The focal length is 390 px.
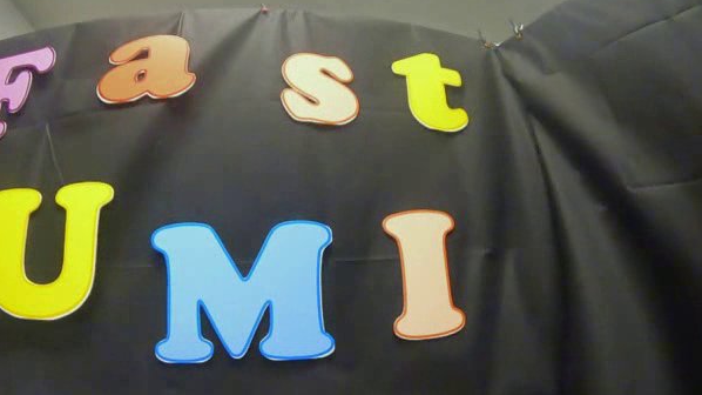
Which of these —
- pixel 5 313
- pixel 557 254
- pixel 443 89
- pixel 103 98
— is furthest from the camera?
pixel 443 89

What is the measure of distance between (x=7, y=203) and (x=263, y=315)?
23.49 inches

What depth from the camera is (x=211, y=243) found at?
672 millimetres

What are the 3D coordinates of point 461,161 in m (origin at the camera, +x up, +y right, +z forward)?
(0.107, 0.276, 0.903)

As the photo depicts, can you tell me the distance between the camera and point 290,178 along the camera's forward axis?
0.760m

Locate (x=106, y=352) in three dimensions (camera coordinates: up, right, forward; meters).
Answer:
(-0.317, -0.450, 0.535)

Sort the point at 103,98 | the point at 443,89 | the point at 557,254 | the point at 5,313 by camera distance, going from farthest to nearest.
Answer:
the point at 443,89 → the point at 557,254 → the point at 103,98 → the point at 5,313

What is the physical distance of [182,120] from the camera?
72.3 cm

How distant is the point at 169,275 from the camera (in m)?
0.628

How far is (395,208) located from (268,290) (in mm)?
331

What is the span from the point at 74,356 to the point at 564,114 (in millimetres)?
1282

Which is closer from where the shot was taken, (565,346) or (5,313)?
(5,313)

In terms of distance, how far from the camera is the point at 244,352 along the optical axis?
63.2 centimetres

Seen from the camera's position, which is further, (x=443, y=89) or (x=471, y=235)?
(x=443, y=89)

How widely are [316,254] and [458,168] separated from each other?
42.5 centimetres

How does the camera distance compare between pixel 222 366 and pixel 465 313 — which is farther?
pixel 465 313

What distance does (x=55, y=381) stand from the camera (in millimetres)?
467

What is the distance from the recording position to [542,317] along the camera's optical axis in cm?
77.1

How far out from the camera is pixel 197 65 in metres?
0.769

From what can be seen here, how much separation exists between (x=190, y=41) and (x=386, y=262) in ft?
2.412

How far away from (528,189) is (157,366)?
3.129ft

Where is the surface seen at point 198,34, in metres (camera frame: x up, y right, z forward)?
(0.475, -0.337, 0.800)

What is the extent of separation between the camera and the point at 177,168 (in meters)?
0.691
